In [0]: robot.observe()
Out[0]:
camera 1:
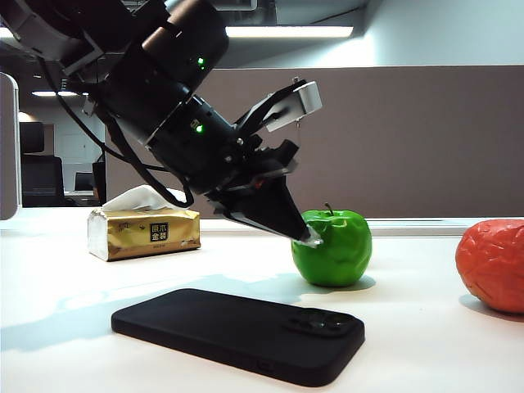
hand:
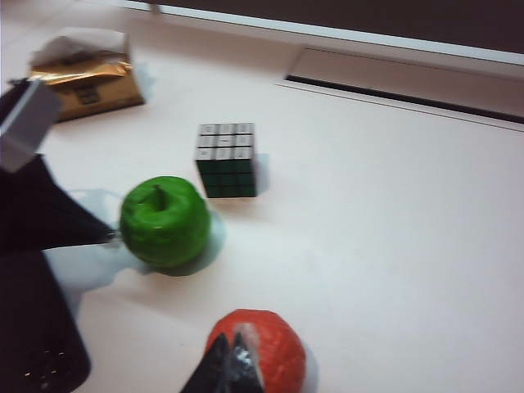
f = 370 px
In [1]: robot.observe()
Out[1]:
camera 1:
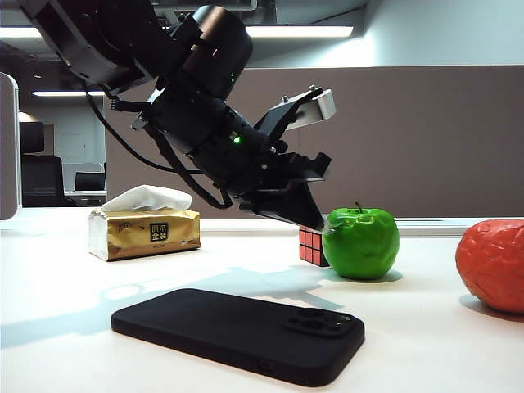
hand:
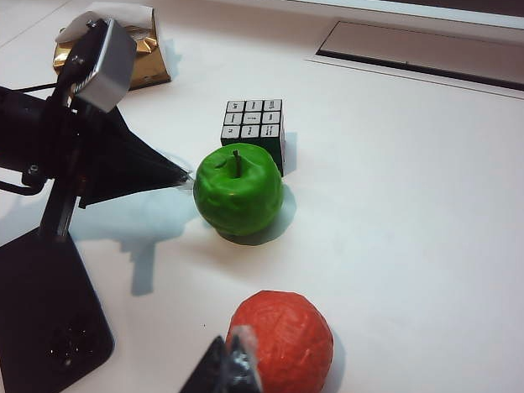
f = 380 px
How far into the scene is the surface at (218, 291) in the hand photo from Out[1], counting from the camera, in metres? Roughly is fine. It's roughly 0.33m from the lens.
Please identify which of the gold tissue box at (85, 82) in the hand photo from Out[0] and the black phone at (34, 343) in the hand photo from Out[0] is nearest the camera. The black phone.
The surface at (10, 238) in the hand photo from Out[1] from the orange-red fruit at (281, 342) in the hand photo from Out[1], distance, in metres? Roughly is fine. Somewhere around 0.31m.
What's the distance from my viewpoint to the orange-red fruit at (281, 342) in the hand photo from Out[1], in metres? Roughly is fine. 0.23m.
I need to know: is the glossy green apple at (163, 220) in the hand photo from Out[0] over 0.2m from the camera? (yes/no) Yes
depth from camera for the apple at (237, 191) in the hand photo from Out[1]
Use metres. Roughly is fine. That's 0.31m.
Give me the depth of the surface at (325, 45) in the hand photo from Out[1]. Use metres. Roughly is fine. I'd estimate 0.54m.
